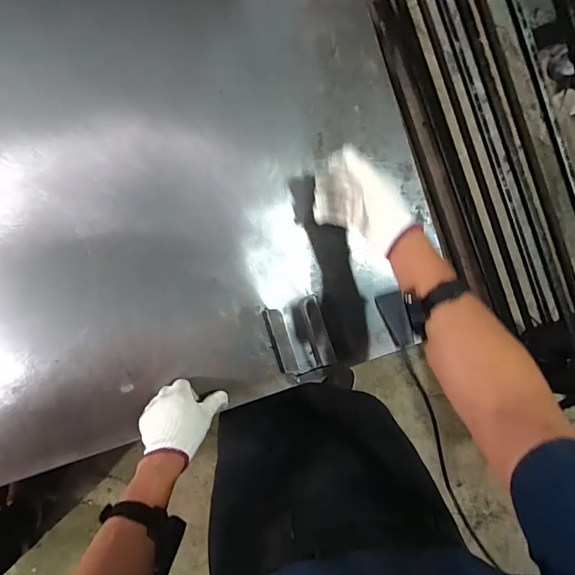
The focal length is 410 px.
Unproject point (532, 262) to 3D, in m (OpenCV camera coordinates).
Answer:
(0.692, -0.070, 1.146)

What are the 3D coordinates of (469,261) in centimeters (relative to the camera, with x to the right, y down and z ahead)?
(63.6, -8.9, 142.1)

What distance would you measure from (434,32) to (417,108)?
22.5 cm

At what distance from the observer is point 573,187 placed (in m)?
0.86

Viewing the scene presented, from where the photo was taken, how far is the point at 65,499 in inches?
53.66

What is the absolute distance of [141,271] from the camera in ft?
2.23

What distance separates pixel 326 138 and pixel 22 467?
75.9cm

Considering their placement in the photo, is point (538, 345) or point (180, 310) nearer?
point (180, 310)

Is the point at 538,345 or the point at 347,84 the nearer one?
the point at 347,84

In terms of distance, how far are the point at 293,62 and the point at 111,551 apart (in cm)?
71.7

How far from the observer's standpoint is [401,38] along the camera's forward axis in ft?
4.42

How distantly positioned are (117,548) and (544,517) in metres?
0.41

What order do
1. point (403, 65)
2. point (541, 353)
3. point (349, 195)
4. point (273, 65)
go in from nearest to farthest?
point (349, 195) < point (273, 65) < point (541, 353) < point (403, 65)

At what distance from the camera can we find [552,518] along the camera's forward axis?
300 millimetres

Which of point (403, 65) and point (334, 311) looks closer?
point (334, 311)

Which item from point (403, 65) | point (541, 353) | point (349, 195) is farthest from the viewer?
point (403, 65)

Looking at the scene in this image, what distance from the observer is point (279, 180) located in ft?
2.21

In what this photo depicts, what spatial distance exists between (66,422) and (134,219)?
0.36 meters

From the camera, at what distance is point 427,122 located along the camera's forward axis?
1383mm

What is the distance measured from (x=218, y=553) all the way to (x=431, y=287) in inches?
19.06

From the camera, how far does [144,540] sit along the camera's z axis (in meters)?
0.46

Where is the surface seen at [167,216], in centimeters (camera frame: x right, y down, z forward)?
(-19.9, -11.8, 67.6)

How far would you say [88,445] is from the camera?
2.270ft
